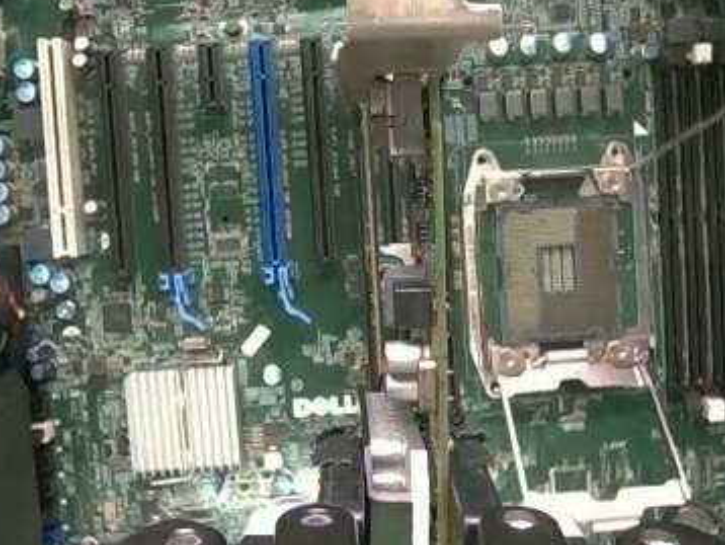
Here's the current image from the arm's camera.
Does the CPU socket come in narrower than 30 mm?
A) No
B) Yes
A)
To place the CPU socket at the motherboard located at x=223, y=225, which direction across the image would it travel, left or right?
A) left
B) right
A)
